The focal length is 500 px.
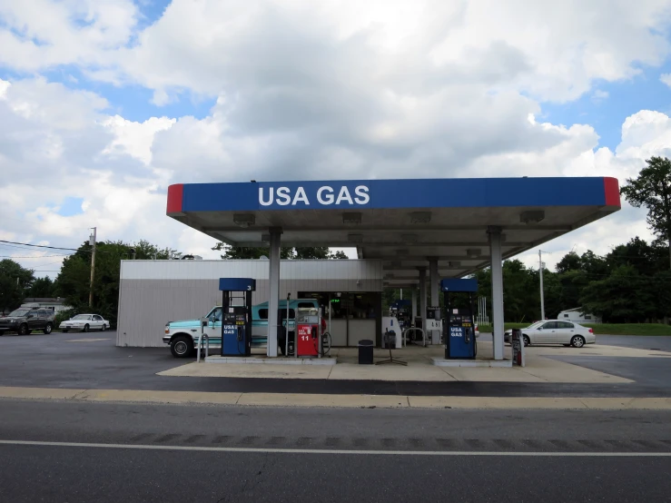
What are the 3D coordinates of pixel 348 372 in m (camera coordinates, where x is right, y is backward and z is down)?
(0.35, -13.64, 3.34)

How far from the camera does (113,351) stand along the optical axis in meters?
20.5

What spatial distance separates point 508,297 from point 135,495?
6995 cm

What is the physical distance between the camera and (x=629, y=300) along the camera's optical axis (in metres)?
60.2

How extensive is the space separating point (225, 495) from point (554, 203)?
11.4m

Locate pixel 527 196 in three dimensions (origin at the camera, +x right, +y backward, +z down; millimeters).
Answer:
(5128, -13188, -1463)

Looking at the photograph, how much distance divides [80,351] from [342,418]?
16.1 m

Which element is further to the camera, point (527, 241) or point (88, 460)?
point (527, 241)

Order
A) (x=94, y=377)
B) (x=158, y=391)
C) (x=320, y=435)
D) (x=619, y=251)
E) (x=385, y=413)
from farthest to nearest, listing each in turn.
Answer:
1. (x=619, y=251)
2. (x=94, y=377)
3. (x=158, y=391)
4. (x=385, y=413)
5. (x=320, y=435)

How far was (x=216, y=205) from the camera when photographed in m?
14.0

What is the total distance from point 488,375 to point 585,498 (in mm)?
9006

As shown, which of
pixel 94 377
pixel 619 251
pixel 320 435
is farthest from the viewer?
pixel 619 251

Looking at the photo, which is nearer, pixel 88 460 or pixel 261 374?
pixel 88 460

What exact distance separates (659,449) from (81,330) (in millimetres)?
43313

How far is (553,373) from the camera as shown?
1386 cm

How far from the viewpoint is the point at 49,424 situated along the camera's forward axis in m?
7.66

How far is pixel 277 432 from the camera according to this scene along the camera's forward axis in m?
7.28

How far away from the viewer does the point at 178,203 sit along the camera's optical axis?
14.0 meters

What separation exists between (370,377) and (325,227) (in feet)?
20.8

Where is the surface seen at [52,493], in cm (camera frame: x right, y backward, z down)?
(-267, -467, 228)

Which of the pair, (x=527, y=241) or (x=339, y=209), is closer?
(x=339, y=209)

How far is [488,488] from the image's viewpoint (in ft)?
16.0

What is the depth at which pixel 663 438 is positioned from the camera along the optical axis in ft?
23.3
